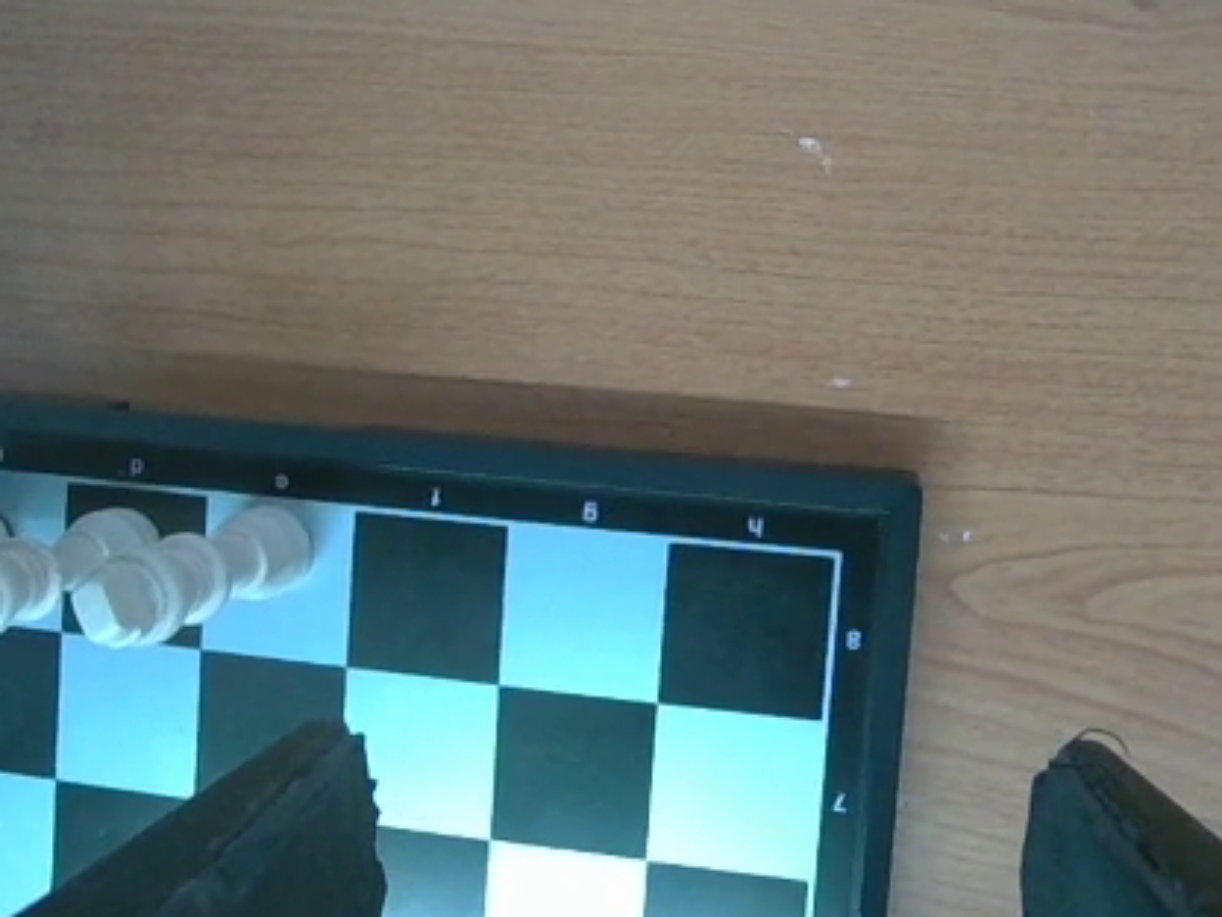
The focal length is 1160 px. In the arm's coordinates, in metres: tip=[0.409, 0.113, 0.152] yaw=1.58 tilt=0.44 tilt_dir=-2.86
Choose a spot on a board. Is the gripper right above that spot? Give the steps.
Board: at (615, 671)
Going straight down, the gripper lands at: (797, 552)
Gap right in the picture: about -0.034 m
Gap up in the picture: about -0.025 m
Picture right, in the arm's axes = (cos(yaw), sin(yaw)) = (cos(1.58), sin(1.58)) = (-0.009, 1.000)
Picture up, in the arm's axes = (-sin(yaw), cos(yaw)) = (-1.000, -0.009)
Move = gap right * picture right + gap up * picture up = -0.034 * (-0.009, 1.000) + (-0.025) * (-1.000, -0.009) = (0.025, -0.034) m
Goal = tip + move = (0.409, 0.113) + (0.025, -0.034) = (0.434, 0.079) m
Distance to move = sqrt(0.025^2 + (-0.034)^2) = 0.042 m
Lined up (within 0.02 m)? 0.042 >= 0.02, so no
